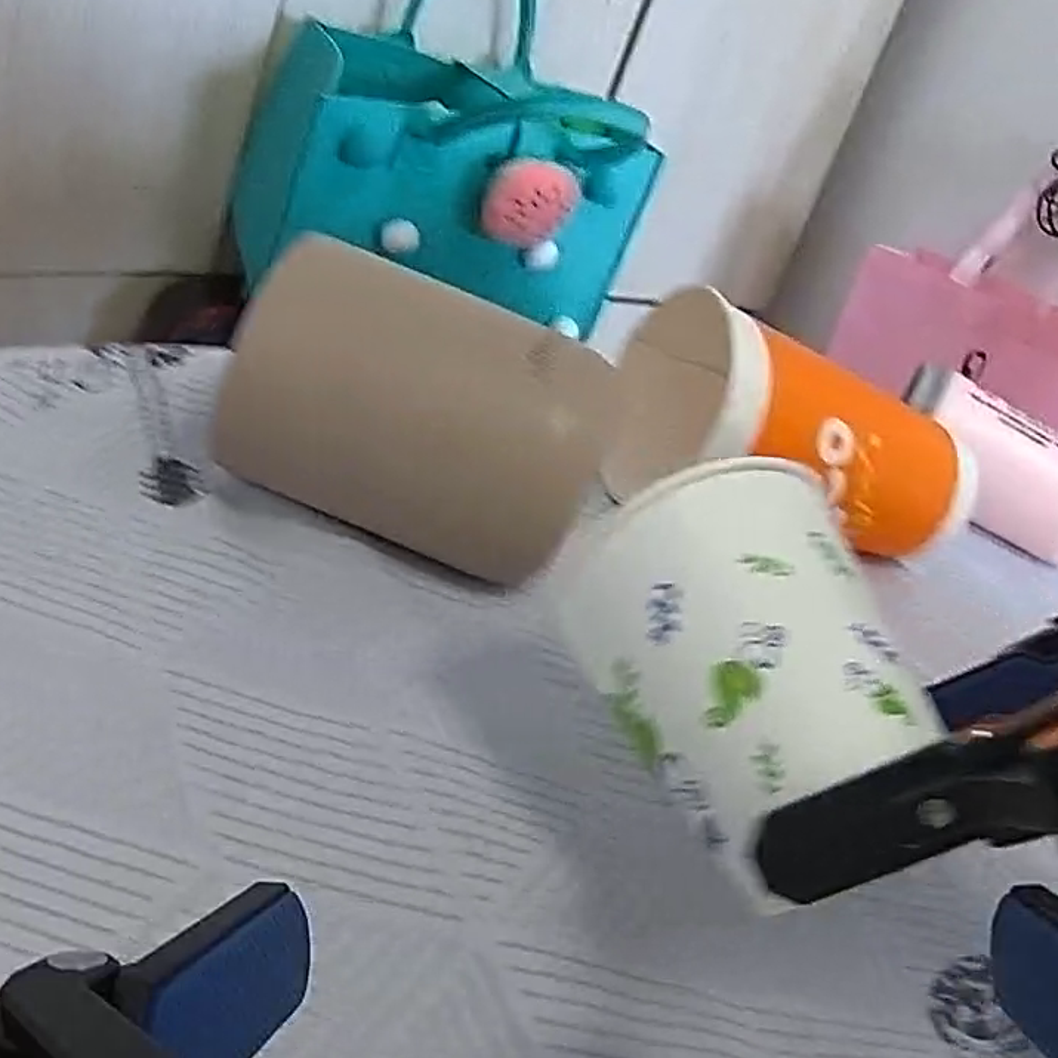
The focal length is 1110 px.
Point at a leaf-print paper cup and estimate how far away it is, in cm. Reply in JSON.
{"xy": [719, 614], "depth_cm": 20.8}
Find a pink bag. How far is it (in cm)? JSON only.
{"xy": [918, 307], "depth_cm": 105.3}
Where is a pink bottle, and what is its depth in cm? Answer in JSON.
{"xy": [1049, 494], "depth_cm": 49.4}
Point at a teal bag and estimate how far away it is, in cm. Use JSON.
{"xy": [490, 181], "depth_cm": 72.4}
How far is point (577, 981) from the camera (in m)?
0.223
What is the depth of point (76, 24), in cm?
64.5
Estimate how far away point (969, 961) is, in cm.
27.3
